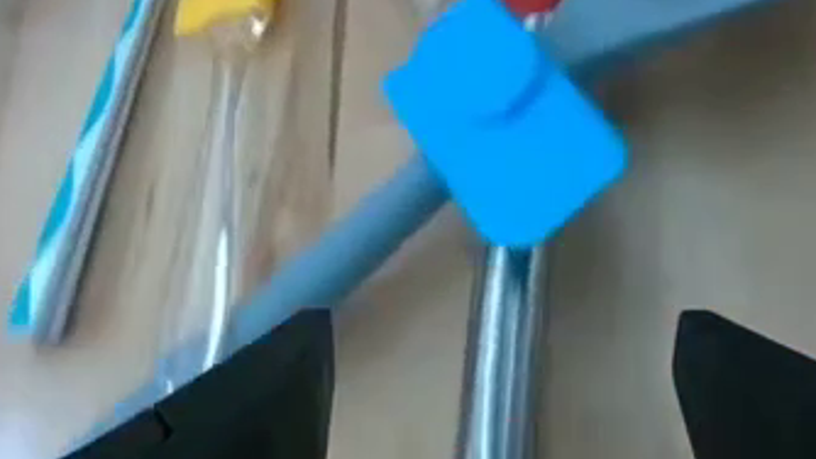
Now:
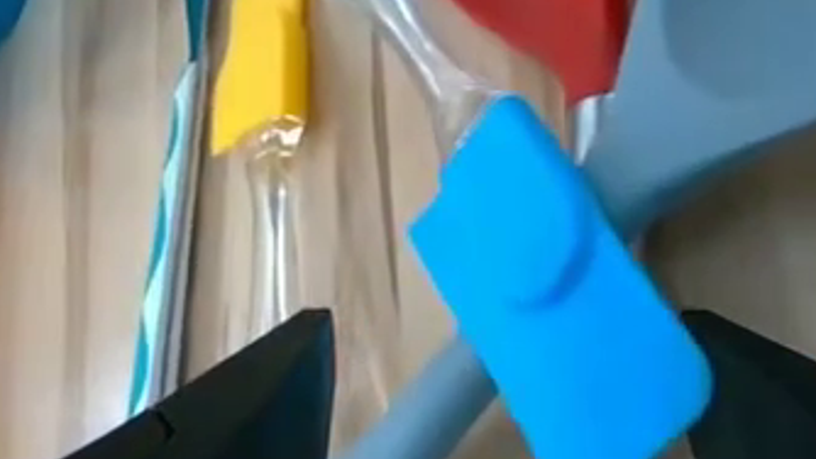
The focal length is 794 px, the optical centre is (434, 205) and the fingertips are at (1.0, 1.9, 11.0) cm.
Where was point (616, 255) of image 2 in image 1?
[565, 87]
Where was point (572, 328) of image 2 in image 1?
[521, 139]
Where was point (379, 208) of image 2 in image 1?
[327, 98]
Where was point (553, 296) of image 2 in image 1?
[507, 119]
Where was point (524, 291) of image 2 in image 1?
[482, 116]
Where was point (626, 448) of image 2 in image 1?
[550, 208]
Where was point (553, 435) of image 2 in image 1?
[493, 206]
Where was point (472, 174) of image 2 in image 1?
[446, 39]
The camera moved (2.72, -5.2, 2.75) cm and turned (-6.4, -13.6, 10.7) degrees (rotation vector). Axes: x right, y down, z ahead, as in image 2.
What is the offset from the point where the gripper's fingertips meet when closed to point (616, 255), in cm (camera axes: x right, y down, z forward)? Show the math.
Match in image 1: (565, 87)
Lens distortion: small
Without the rotation = (565, 87) rotated by (6.4, 13.6, -10.7) degrees = (740, -60)
Disparity in y = -60 - 255 = -315 px
Pixels from centre = -60 - 205 = -265 px
Depth = (focal length × move down - pixels from centre × move ahead) / disparity = (794 × (-5.2) - (-265) × 2.75) / (-315) = (-4128.8 - (-728.75)) / (-315) = -3400.05 / (-315) = 10.8 cm
Right of the camera = (x - centre x) × depth / focal length = (616 - 434) × 10.8 / 794 = 2.5 cm
Down from the camera = (y - centre y) × depth / focal length = (255 - 205) × 10.8 / 794 = 0.7 cm
From the fingertips = (right, down, depth) - fingertips = (2.5, 0.7, 10.8) - (1.0, 1.9, 11.0) = (1.5, -1.2, -0.2) cm
Between the fingers? maybe
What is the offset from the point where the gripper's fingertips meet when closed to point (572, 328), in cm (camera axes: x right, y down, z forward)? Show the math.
Match in image 1: (521, 139)
Lens distortion: small
Without the rotation = (521, 139) rotated by (6.4, 13.6, -10.7) degrees = (699, 8)
Disparity in y = 8 - 328 = -320 px
Pixels from centre = 8 - 205 = -197 px
Depth = (focal length × move down - pixels from centre × move ahead) / disparity = (794 × (-5.2) - (-197) × 2.75) / (-320) = (-4128.8 - (-541.75)) / (-320) = -3587.05 / (-320) = 11.2 cm
Right of the camera = (x - centre x) × depth / focal length = (572 - 434) × 11.2 / 794 = 1.9 cm
Down from the camera = (y - centre y) × depth / focal length = (328 - 205) × 11.2 / 794 = 1.7 cm
From the fingertips = (right, down, depth) - fingertips = (1.9, 1.7, 11.2) - (1.0, 1.9, 11.0) = (0.9, -0.2, 0.2) cm
Between the fingers? yes
